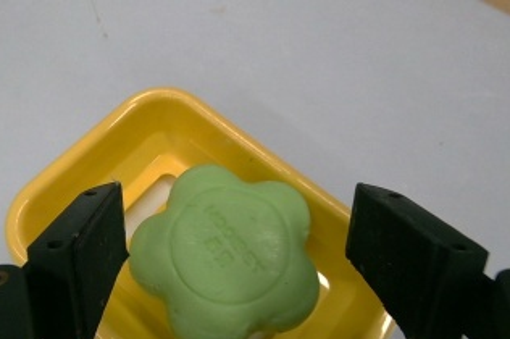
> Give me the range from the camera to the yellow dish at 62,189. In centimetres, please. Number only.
13.5
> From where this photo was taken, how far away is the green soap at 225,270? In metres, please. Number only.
0.108
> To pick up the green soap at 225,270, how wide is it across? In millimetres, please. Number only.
59
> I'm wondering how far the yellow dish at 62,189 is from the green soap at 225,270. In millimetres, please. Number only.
72
